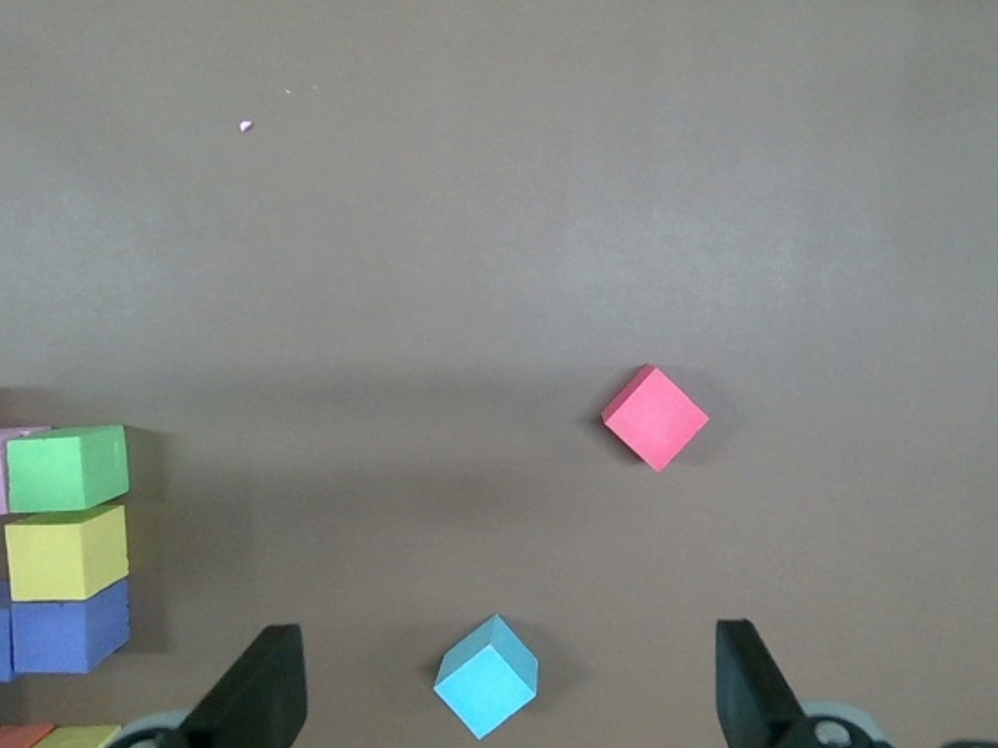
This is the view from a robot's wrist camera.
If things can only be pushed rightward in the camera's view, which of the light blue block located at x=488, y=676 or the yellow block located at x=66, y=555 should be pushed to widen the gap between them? the light blue block
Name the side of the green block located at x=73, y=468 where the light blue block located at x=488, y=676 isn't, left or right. left
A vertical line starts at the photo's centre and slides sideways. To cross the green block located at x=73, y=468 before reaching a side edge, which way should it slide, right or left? left
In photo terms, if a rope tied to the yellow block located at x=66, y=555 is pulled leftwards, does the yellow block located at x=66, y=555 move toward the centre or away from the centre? away from the centre
